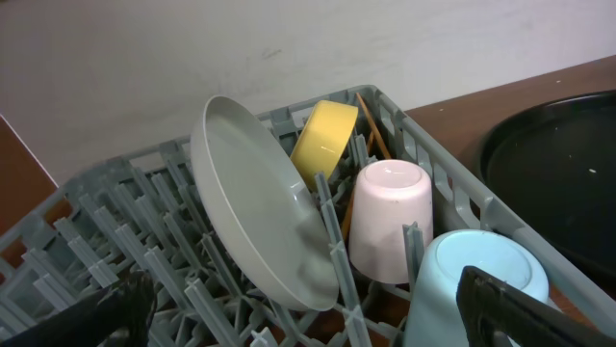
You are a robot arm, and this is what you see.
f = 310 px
I need to know: is the blue cup seen at column 441, row 296 nearer the camera than pixel column 291, row 66 is?
=> Yep.
Based on this photo, what's the distance between pixel column 463, row 314 and the plate seen at column 256, row 212 in centimeters?
=> 20.4 cm.
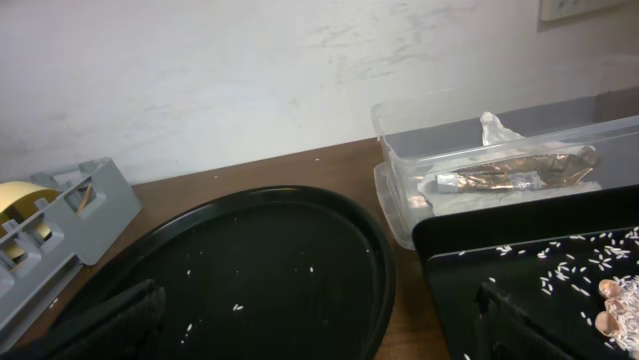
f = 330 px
I need to know: is pixel column 496, row 283 nearer the camera than pixel column 204, row 117 is?
=> Yep.
Based on this photo, what's the distance between pixel column 496, row 283 and pixel column 164, row 232 in centimeters?
=> 41.8 cm.
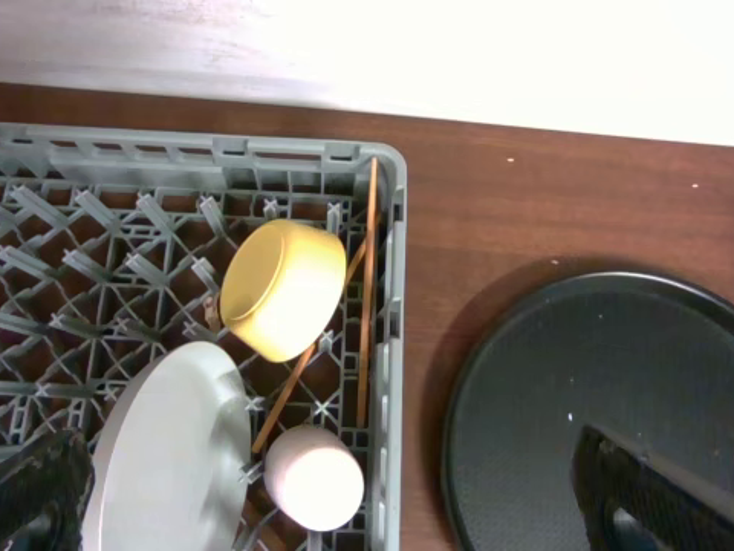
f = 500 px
I need to know: is the rack seen at column 0, row 230 nearer the camera than the bowl seen at column 282, row 286 is?
=> Nope.
Based on this photo, what's the distance between the rack seen at column 0, row 230 and the bowl seen at column 282, row 286 in centimeters?
=> 31.6 cm.
